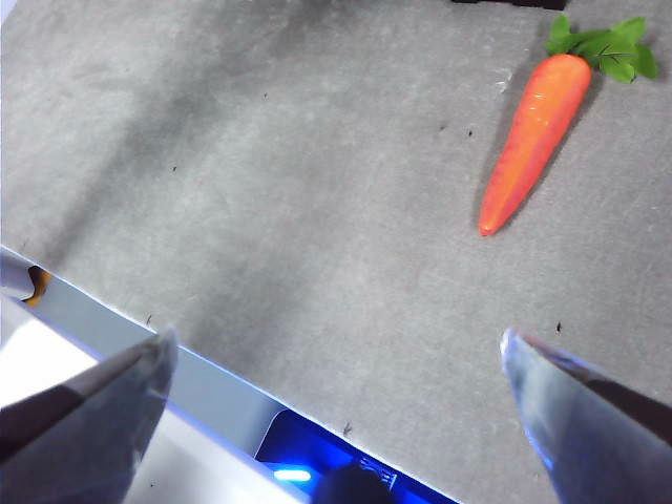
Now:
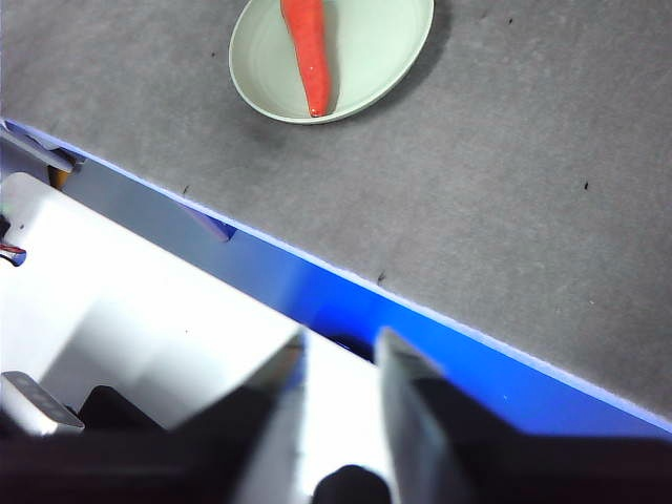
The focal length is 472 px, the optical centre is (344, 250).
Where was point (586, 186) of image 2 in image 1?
[559, 327]
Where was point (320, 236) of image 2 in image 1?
[283, 377]
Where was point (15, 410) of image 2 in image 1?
out of view
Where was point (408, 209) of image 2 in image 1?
[373, 348]
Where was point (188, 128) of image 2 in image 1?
[151, 250]
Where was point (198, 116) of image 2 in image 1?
[161, 236]
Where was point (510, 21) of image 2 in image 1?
[470, 133]
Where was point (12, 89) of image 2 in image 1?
out of view
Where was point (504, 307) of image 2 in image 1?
[478, 471]
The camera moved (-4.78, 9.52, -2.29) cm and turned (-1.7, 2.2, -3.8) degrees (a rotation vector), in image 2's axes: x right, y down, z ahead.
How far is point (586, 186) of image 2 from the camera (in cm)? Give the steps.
In image 1: (559, 327)
Lens distortion: small
Without the rotation = (559, 327) rotated by (1.7, -2.2, 3.8) degrees = (532, 325)
Disparity in y = 325 - 186 = 139 px
Pixels from centre = 325 - 250 = 75 px
Depth = (focal length * move down - pixels from centre * move ahead) / disparity = (472 * 9.52 - 75 * (-2.29)) / 139 = (4493.44 - (-171.75)) / 139 = 4665.19 / 139 = 33.6 cm
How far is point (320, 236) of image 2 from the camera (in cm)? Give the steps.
In image 1: (283, 377)
Lens distortion: small
Without the rotation = (283, 377) rotated by (1.7, -2.2, 3.8) degrees = (257, 358)
Disparity in y = 358 - 236 = 122 px
Pixels from centre = 358 - 250 = 108 px
Depth = (focal length * move down - pixels from centre * move ahead) / disparity = (472 * 9.52 - 108 * (-2.29)) / 122 = (4493.44 - (-247.32)) / 122 = 4740.76 / 122 = 38.9 cm
